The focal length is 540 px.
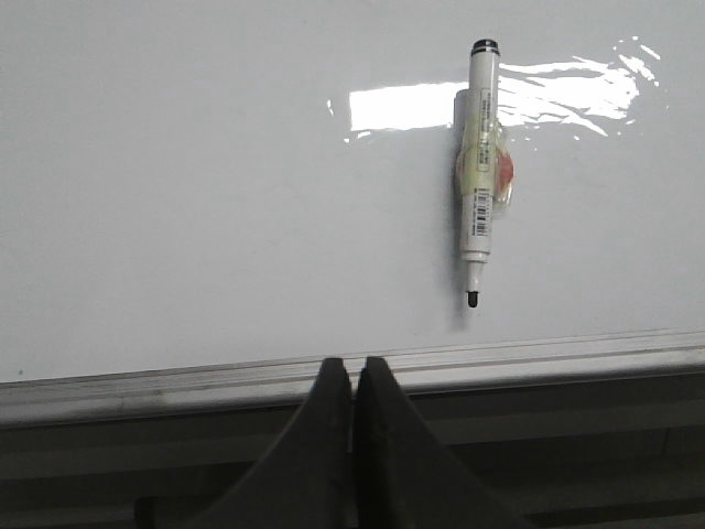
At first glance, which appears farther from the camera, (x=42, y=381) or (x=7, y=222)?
(x=7, y=222)

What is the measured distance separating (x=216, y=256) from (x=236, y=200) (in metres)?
0.03

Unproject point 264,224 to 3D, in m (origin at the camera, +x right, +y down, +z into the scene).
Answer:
(-0.046, -0.009, 0.281)

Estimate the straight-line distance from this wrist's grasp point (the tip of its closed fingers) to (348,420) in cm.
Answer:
2.2

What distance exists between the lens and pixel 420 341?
0.880ft

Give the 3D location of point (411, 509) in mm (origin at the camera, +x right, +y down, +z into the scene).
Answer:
(7, 32, 65)

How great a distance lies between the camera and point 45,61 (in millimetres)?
302

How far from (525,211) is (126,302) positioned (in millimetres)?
209

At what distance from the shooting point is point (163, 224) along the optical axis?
28.0cm

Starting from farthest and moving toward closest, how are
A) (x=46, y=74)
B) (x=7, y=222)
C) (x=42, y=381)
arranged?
(x=46, y=74) → (x=7, y=222) → (x=42, y=381)

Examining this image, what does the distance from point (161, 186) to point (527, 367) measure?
0.21 metres

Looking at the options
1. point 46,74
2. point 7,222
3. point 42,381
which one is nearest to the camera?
point 42,381

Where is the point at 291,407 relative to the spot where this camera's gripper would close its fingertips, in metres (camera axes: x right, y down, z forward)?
(-0.029, 0.045, 0.143)

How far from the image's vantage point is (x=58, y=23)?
30.8 centimetres

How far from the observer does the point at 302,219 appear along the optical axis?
0.926 feet

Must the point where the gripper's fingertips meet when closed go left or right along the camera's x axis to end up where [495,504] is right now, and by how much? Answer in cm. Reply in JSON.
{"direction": "right", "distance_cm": 1.8}

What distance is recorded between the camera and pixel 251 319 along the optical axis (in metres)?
0.27

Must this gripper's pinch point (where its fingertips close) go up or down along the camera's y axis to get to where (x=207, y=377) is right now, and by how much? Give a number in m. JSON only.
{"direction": "down", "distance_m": 0.031}

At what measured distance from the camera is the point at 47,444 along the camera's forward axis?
0.26 m

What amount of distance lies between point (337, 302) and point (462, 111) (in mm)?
125

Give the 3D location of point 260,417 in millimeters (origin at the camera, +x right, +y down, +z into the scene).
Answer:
(-44, 84, 261)

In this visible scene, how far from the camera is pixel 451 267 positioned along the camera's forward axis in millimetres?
278

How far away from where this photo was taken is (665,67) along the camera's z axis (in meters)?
0.31

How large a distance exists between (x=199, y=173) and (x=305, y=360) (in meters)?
0.11

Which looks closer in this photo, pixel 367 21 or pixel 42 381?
pixel 42 381

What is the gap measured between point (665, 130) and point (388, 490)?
299 millimetres
